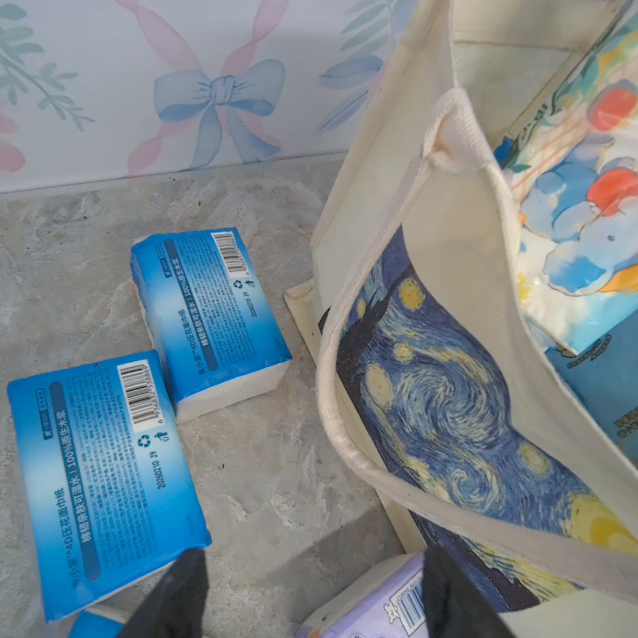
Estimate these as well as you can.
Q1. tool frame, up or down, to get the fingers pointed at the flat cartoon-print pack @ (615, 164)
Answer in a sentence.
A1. For pointing at the flat cartoon-print pack @ (615, 164), the required vertical shift in the tool frame is up.

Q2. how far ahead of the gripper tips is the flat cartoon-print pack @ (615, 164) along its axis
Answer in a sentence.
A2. The forward distance from the fingertips along the gripper's pointing direction to the flat cartoon-print pack @ (615, 164) is 14.2 centimetres.

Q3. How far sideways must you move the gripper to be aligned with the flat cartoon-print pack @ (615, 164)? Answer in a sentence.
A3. The left/right gap between the gripper fingers and the flat cartoon-print pack @ (615, 164) measures 14.0 centimetres to the right.

